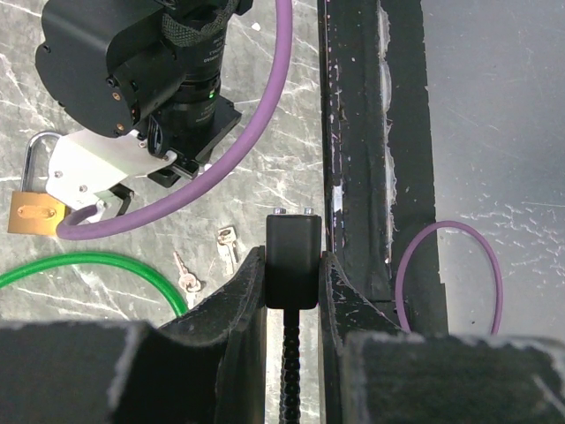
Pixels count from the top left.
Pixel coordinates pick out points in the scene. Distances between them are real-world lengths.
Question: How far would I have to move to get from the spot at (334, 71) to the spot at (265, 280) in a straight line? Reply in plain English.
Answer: roughly 14.9 inches

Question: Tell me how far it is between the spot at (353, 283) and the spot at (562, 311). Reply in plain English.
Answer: It's about 9.8 inches.

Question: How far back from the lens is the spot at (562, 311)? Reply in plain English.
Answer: Looks like 16.3 inches.

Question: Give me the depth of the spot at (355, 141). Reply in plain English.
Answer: Roughly 17.2 inches from the viewpoint.

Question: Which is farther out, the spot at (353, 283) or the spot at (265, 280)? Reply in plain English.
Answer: My answer is the spot at (353, 283).

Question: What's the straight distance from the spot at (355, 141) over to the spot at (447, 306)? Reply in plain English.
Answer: It's about 8.5 inches.

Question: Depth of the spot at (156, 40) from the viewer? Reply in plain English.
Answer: It's 8.5 inches away.

